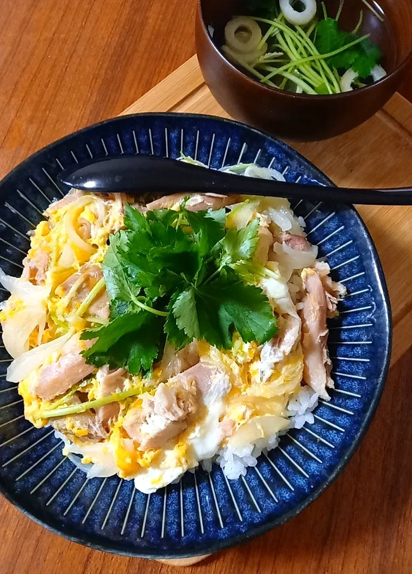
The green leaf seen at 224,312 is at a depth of 400 mm.
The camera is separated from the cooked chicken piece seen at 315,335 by 412 mm.
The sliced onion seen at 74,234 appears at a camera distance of 427 mm.
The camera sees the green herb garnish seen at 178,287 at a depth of 401 mm.
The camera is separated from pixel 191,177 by 422 mm.
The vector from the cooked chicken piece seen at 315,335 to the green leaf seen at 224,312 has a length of 52 mm.
